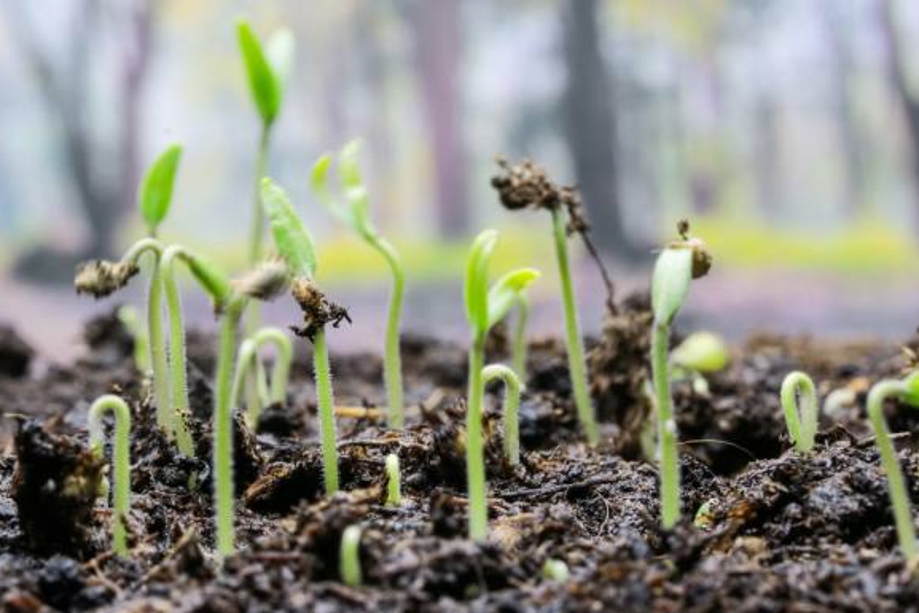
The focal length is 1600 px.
Q1. What would a ruler say the hairy stem located at (574, 333) is, lengthwise?
A1. 4.4 centimetres

Q2. Which one is more in the foreground, the green stem located at (225, 429) or the leaf pair located at (266, 67)?
A2. the green stem

Q3. Measure longest side of the tall sprout located at (381, 245).
A3. 4.6 centimetres

Q4. depth from camera for the emerging shoot located at (481, 322)
A4. 21.8 centimetres

